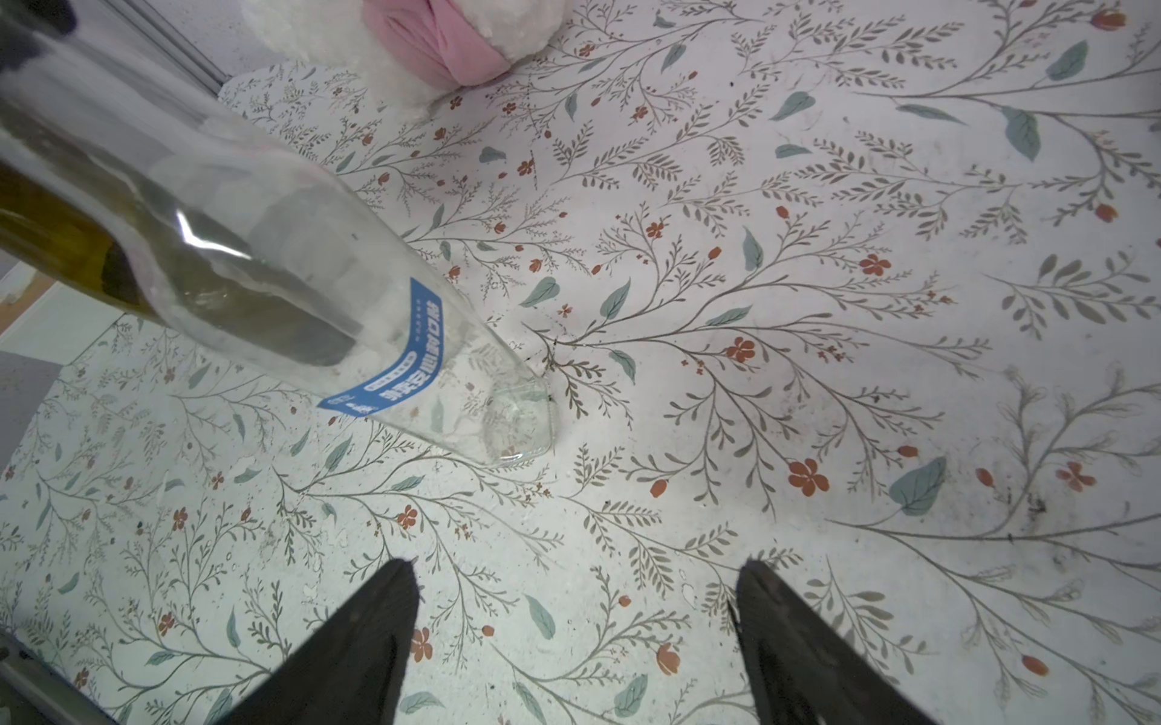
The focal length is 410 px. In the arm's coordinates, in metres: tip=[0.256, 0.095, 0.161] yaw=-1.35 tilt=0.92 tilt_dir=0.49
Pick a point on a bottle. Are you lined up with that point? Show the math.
Bottle: pixel (272, 267)
Spot straight below the gripper: (669, 561)
Offset right in the image ≈ -0.082 m
Offset up in the image ≈ 0.077 m
Image right, in the arm's axes = (cos(yaw), sin(yaw)) = (cos(-1.35), sin(-1.35)) = (0.219, -0.976)
Image up, in the arm's axes = (-sin(yaw), cos(yaw)) = (0.976, 0.219)
Move = offset right × image right + offset up × image up = -0.082 × (0.219, -0.976) + 0.077 × (0.976, 0.219) = (0.057, 0.097) m
New position = tip + move = (0.256, 0.095) + (0.057, 0.097) = (0.313, 0.192) m
Distance to move = √(0.057² + 0.097²) = 0.113 m
Lined up (within 0.02 m)? 0.113 ≥ 0.02, so no
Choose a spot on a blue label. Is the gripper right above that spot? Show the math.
Blue label: pixel (409, 376)
Spot straight below the gripper: (669, 561)
Offset right in the image ≈ -0.080 m
Offset up in the image ≈ 0.065 m
Image right, in the arm's axes = (cos(yaw), sin(yaw)) = (cos(-1.35), sin(-1.35)) = (0.219, -0.976)
Image up, in the arm's axes = (-sin(yaw), cos(yaw)) = (0.976, 0.219)
Move = offset right × image right + offset up × image up = -0.080 × (0.219, -0.976) + 0.065 × (0.976, 0.219) = (0.046, 0.092) m
New position = tip + move = (0.256, 0.095) + (0.046, 0.092) = (0.302, 0.187) m
Distance to move = √(0.046² + 0.092²) = 0.103 m
Lined up (within 0.02 m)? 0.103 ≥ 0.02, so no
